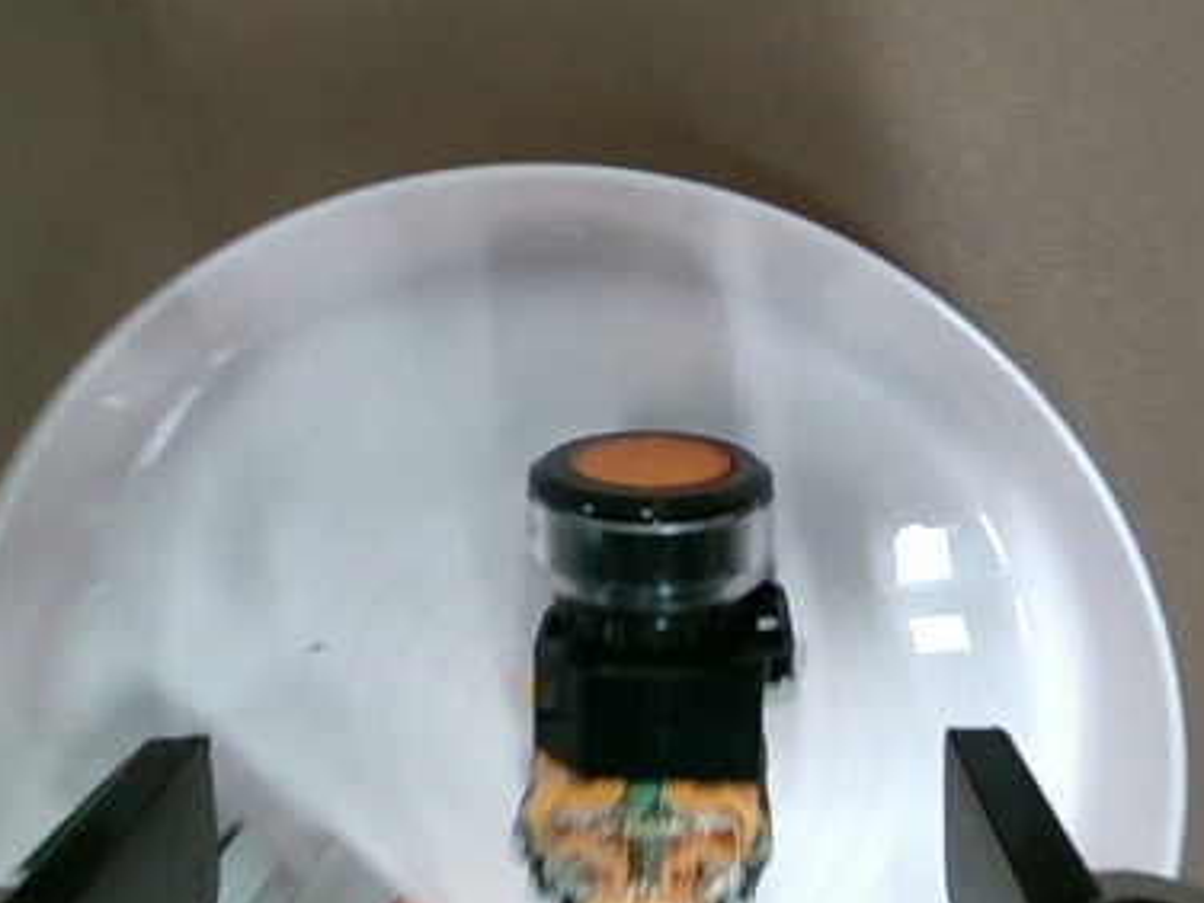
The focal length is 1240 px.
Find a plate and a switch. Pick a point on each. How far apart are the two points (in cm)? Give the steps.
Plate: pixel (971, 459), depth ≈ 18.3 cm
Switch: pixel (648, 635), depth ≈ 16.7 cm
Gap across the image ≈ 5.2 cm
Depth gap = 18.3 - 16.7 = 1.6 cm
Straight-line distance = √(gap across the image² + depth gap²) = √(5.2² + 1.6²) = 5.4 cm
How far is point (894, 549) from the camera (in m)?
0.187
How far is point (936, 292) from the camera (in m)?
0.190
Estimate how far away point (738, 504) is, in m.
0.165
